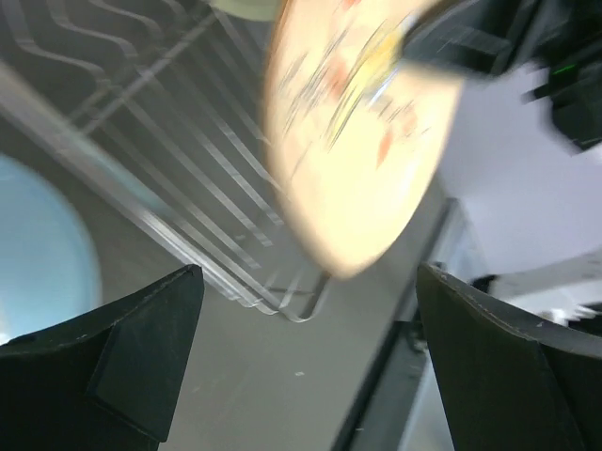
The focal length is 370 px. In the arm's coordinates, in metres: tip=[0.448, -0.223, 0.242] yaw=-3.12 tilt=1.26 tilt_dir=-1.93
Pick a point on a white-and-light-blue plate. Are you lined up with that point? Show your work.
White-and-light-blue plate: at (38, 258)
Where the gripper would land, going straight down: (108, 289)
Offset right in the image ≈ -0.052 m
Offset up in the image ≈ 0.018 m
Image right, in the arm's axes = (cos(yaw), sin(yaw)) = (cos(-3.12), sin(-3.12)) = (-1.000, -0.022)
Image up, in the arm's axes = (-sin(yaw), cos(yaw)) = (0.022, -1.000)
Move = offset right × image right + offset up × image up = -0.052 × (-1.000, -0.022) + 0.018 × (0.022, -1.000) = (0.052, -0.017) m
Target = tip + move = (0.448, -0.223) + (0.052, -0.017) = (0.500, -0.240) m
Length of the move = √(0.052² + (-0.017)²) = 0.055 m
Lined up (within 0.02 m)? 0.055 ≥ 0.02, so no
